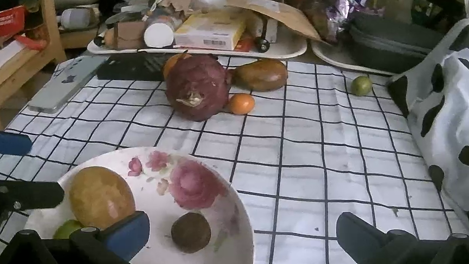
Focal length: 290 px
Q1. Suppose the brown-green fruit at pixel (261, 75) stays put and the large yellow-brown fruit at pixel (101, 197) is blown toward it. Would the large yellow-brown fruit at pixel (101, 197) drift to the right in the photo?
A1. yes

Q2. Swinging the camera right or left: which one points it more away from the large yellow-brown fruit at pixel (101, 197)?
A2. right

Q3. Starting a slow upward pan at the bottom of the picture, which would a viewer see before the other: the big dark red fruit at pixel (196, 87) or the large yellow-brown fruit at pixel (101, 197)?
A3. the large yellow-brown fruit

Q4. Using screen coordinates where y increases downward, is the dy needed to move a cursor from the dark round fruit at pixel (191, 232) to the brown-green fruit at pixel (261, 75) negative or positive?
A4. negative

